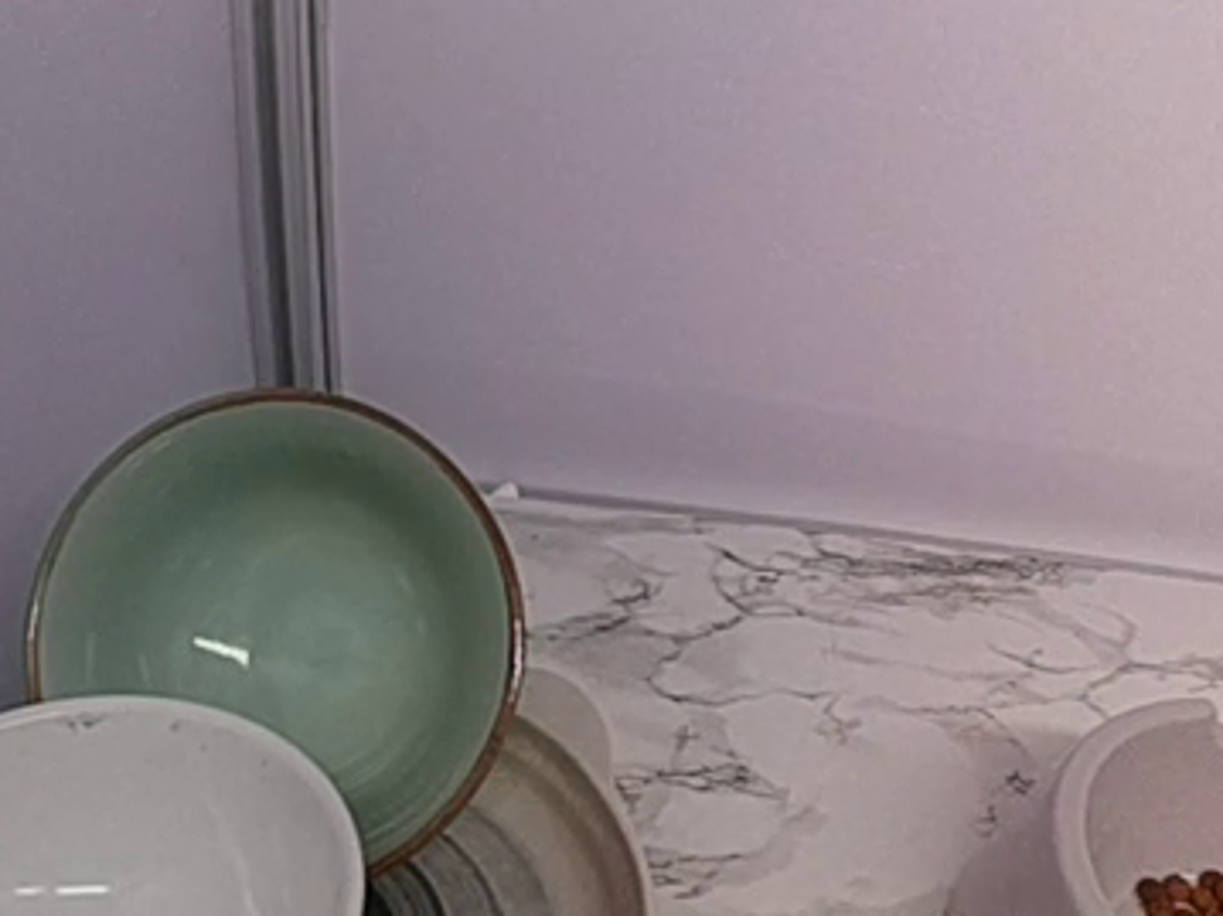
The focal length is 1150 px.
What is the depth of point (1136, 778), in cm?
26.2
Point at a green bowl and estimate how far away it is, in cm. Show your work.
Location: (284, 563)
Edge pixels: (81, 490), (512, 710)
Size in the image = √((512 − 81)² + (710 − 490)²) = 484 px
Actual size ≈ 11.7 cm
Distance from the camera = focal length × actual size ÷ size in the image = 1150 × 11.7 ÷ 484 = 27.8 cm
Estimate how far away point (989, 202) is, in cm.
40.1
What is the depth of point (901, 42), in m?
0.379
